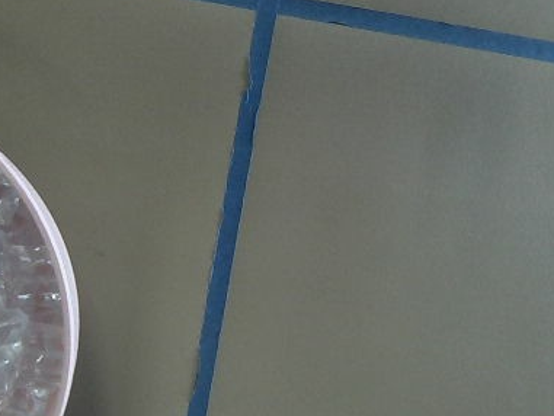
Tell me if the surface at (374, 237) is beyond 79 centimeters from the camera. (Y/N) N.
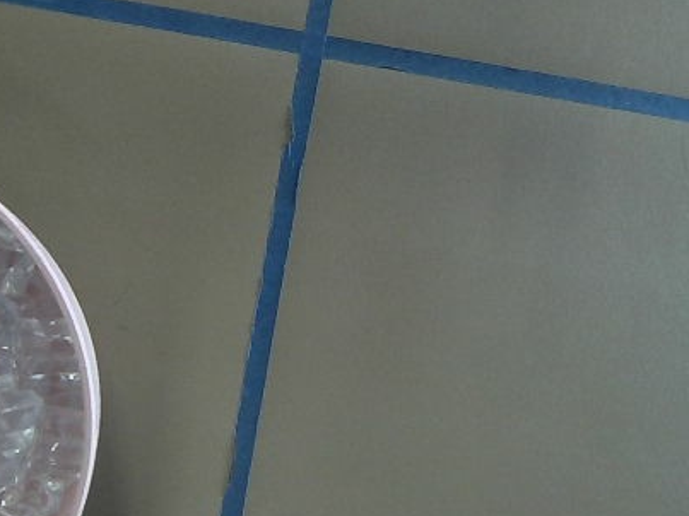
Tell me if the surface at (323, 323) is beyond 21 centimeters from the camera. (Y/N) Y.
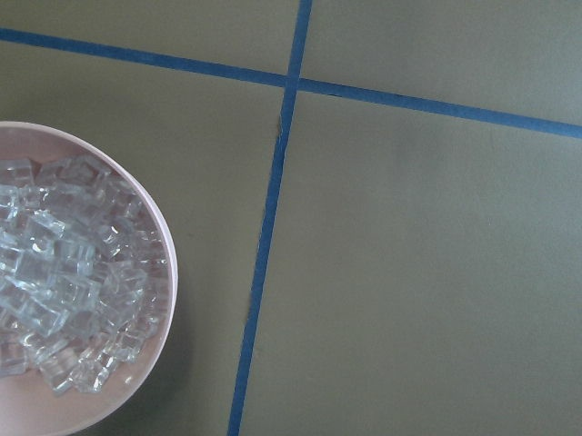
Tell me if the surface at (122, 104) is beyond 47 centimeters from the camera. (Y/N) N.
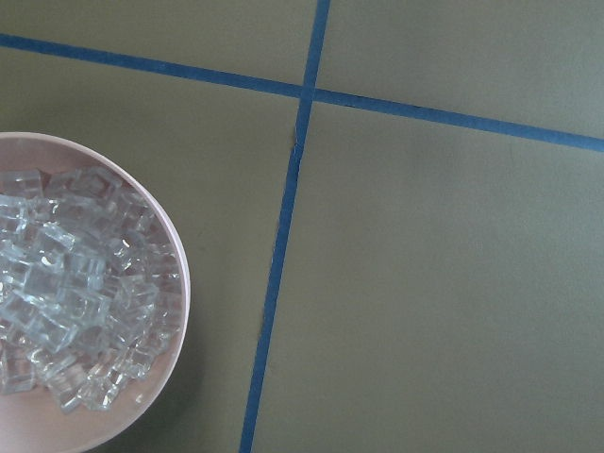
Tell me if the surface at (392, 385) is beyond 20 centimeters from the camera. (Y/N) Y.
